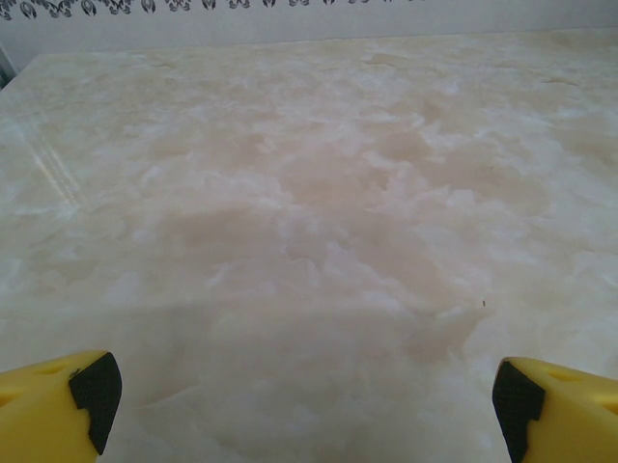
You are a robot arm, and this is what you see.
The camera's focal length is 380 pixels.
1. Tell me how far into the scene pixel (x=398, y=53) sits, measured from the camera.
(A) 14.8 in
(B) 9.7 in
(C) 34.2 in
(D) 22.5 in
(A)
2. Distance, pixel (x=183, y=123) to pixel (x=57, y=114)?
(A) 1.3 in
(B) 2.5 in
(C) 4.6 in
(C)
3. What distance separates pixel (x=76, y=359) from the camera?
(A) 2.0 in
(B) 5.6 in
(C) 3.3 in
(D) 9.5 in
(C)
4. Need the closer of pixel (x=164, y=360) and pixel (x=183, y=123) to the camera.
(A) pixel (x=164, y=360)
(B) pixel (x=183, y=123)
(A)
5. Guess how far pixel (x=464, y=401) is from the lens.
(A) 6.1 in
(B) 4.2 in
(A)
